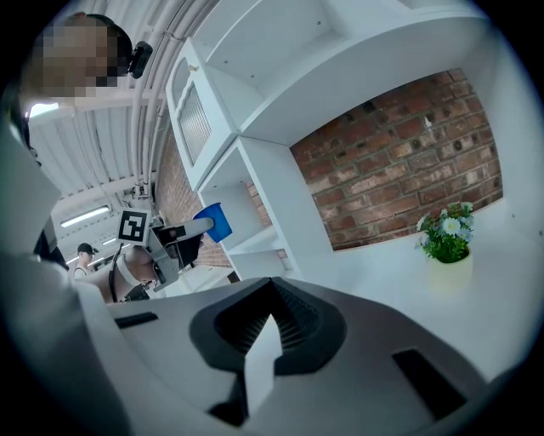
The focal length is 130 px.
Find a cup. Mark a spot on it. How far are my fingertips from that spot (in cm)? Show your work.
Where the fingertips would meet: at (263, 275), depth ~ 10.7 cm
Cup: at (217, 221), depth ~ 26.7 cm
Forward = object depth - fingertip depth = 26.7 - 10.7 = 16.0 cm
Right of the fingertips ~ -11.2 cm
Down from the fingertips ~ -3.9 cm
Distance = sqrt(forward**2 + right**2 + down**2) = sqrt(16.0**2 + (-11.2)**2 + (-3.9)**2) = 19.9 cm
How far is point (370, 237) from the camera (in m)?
0.434
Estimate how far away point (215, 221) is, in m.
0.264
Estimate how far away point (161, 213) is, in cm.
239.9
